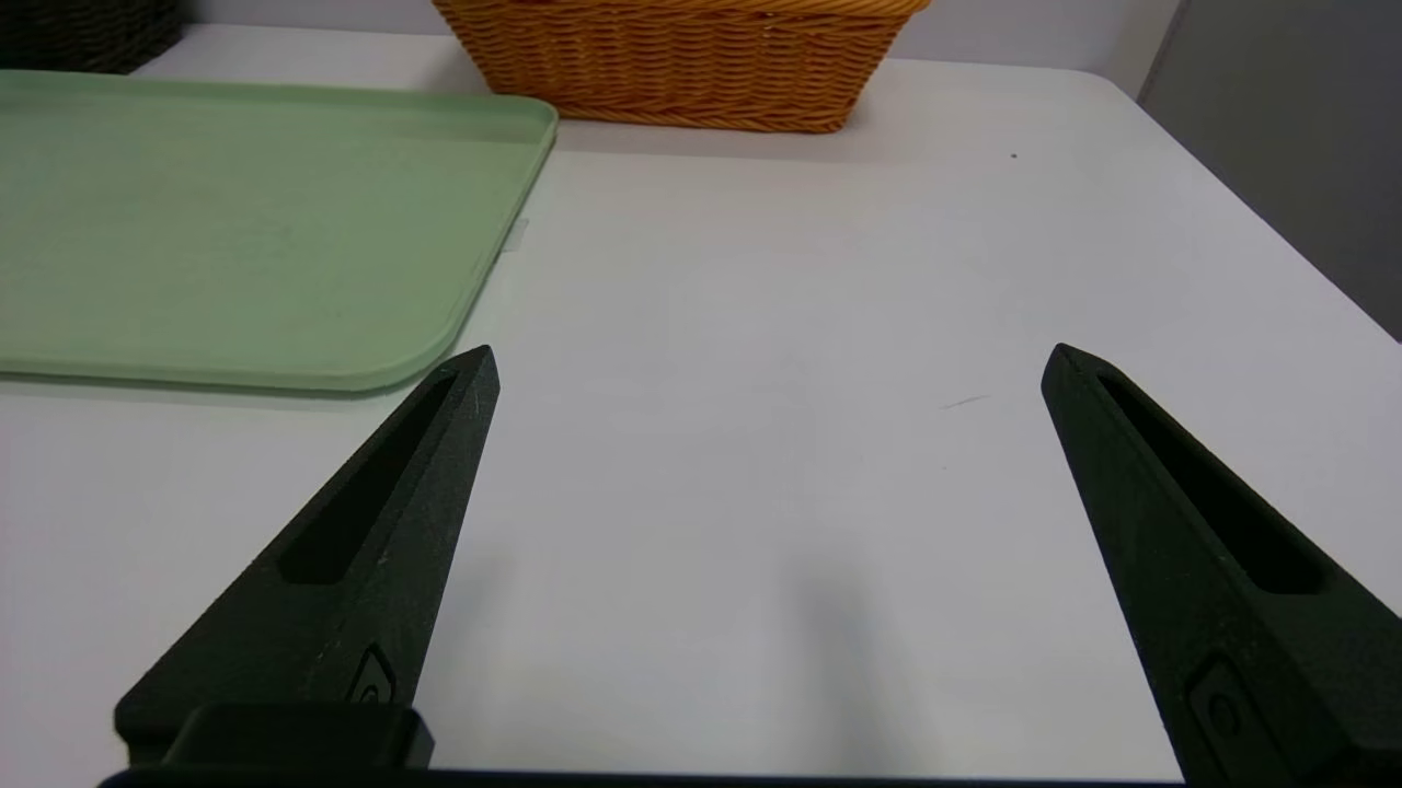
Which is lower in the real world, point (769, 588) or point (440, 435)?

point (769, 588)

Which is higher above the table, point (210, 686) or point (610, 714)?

point (210, 686)

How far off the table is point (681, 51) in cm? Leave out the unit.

4.7

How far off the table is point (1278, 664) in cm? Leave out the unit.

11.9

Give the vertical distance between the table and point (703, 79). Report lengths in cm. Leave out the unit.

3.1

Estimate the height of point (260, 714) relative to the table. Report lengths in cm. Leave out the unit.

12.1

